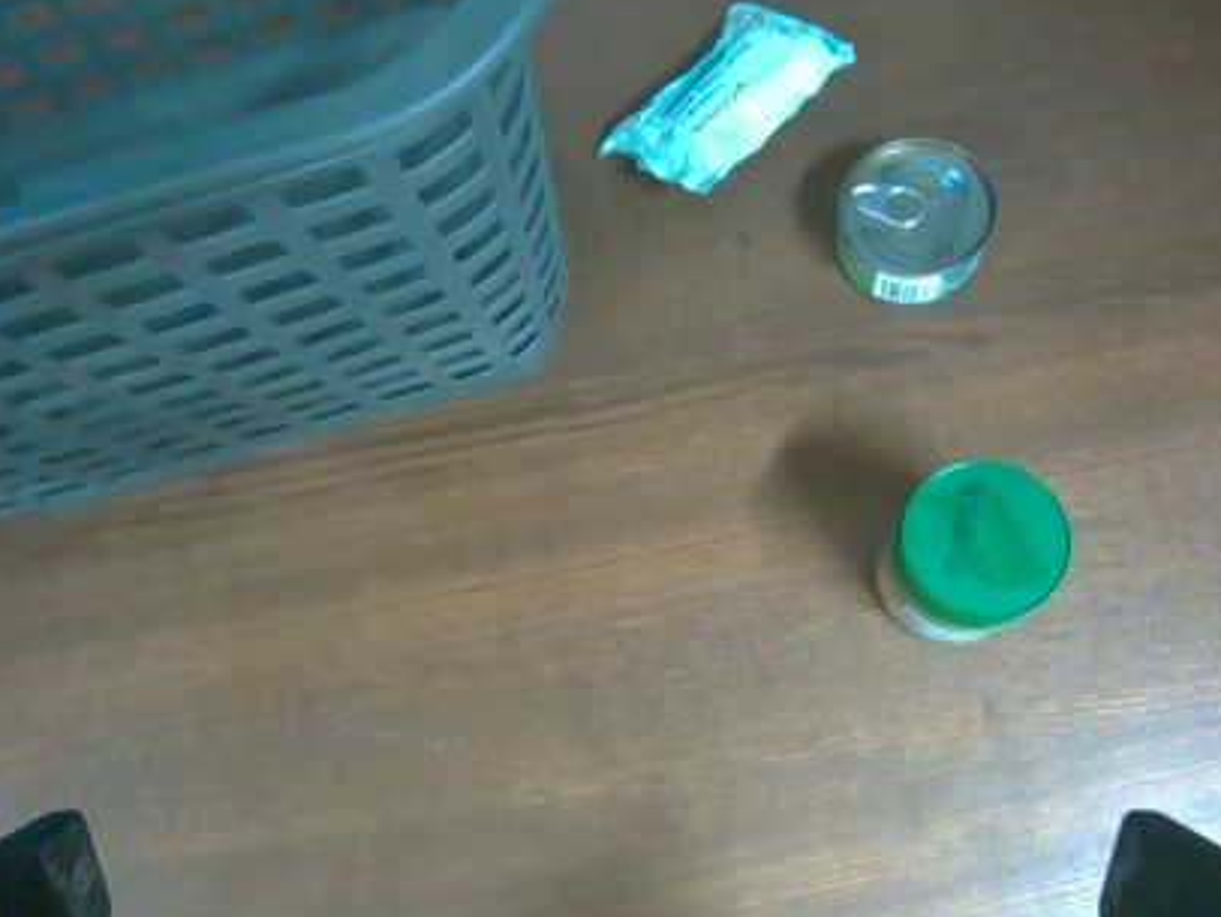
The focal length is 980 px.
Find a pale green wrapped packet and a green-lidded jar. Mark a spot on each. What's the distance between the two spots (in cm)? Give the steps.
Pale green wrapped packet: pixel (729, 97), depth ≈ 50.2 cm
Green-lidded jar: pixel (978, 548), depth ≈ 38.5 cm
Offset in the image plane ≈ 24.2 cm
Depth offset = 50.2 − 38.5 = 11.7 cm
Distance = √(offset in the image plane² + depth offset²) = √(24.2² + 11.7²) = 26.9 cm
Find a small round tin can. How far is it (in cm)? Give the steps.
Position in the image: (915, 214)
Edge pixels: (915, 139), (915, 302)
Span in the image = 302 − 139 = 163 px
Real span ≈ 8.1 cm
Distance = focal length × real span ÷ span in the image = 980 × 8.1 ÷ 163 = 48.7 cm
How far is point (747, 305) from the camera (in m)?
0.512
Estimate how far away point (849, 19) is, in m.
0.545
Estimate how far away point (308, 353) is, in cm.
38.9
